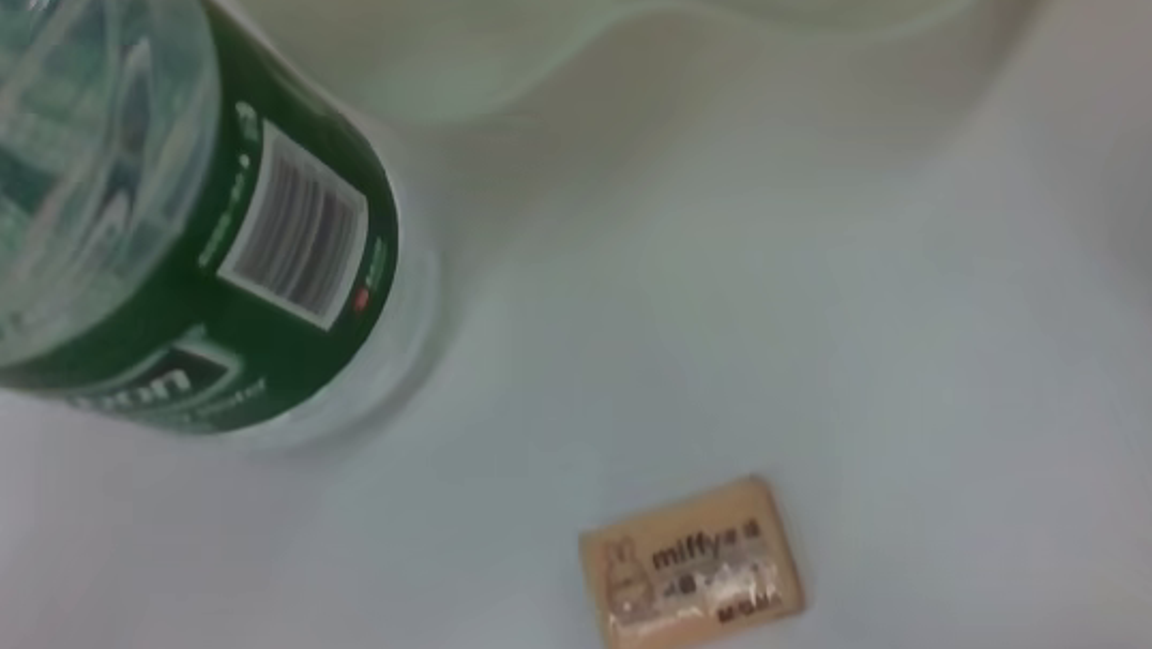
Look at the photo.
the tan eraser real width: 2.1 cm
longest extent of the tan eraser: 3.1 cm
the tan eraser or the bottle @ (217,268) in front: The bottle
